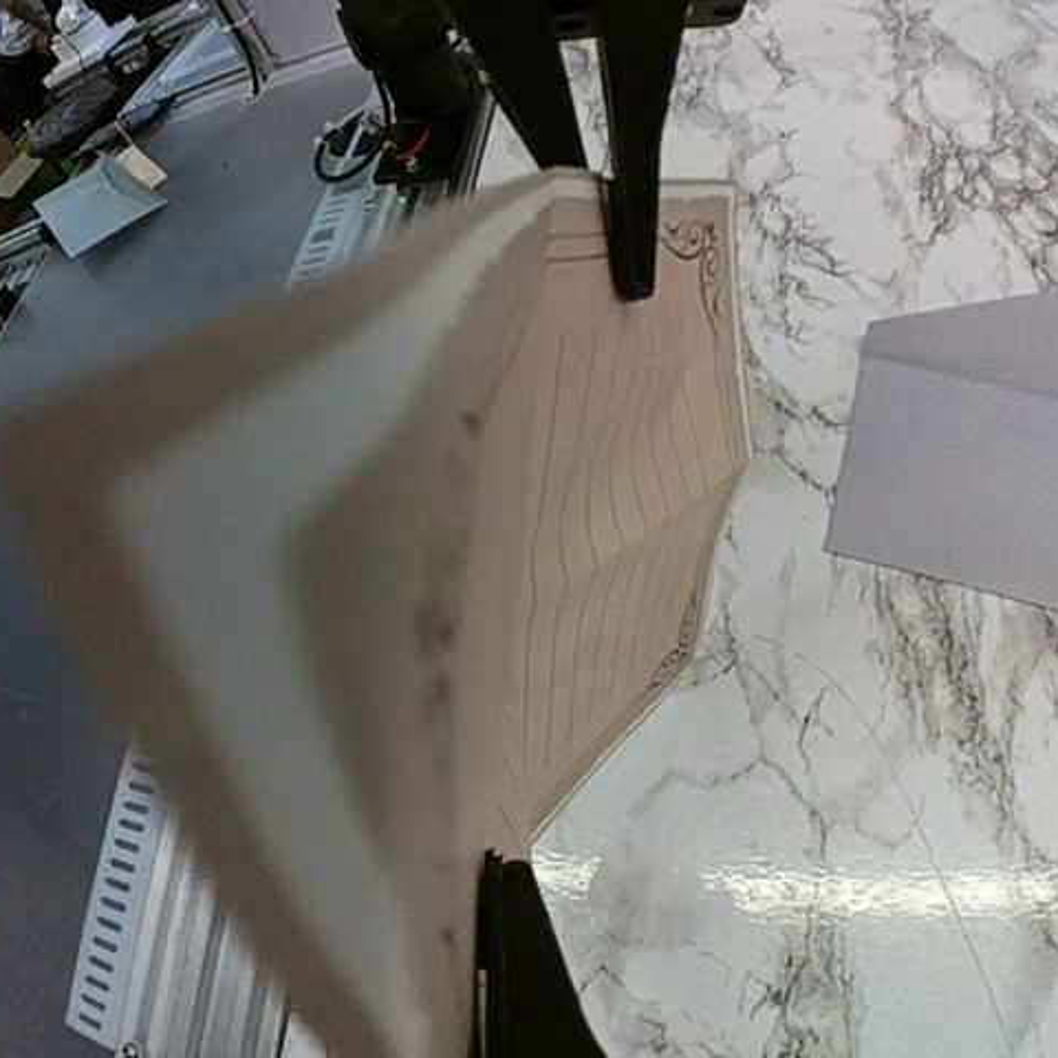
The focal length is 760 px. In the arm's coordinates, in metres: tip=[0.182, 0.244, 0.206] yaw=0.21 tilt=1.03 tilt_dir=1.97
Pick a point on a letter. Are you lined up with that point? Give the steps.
Letter: at (620, 439)
Spot straight below the gripper: (612, 924)
Gap right in the picture ≈ 0.029 m
Gap up in the picture ≈ 0.100 m
Picture right, in the arm's axes = (cos(yaw), sin(yaw)) = (cos(0.21), sin(0.21)) = (0.978, 0.208)
Picture up, in the arm's axes = (-sin(yaw), cos(yaw)) = (-0.208, 0.978)
Move = gap right × picture right + gap up × picture up = 0.029 × (0.978, 0.208) + 0.100 × (-0.208, 0.978) = (0.008, 0.104) m
Goal = tip + move = (0.182, 0.244) + (0.008, 0.104) = (0.190, 0.348) m
Distance to move = √(0.008² + 0.104²) = 0.104 m
Lined up (within 0.02 m)? 0.104 ≥ 0.02, so no
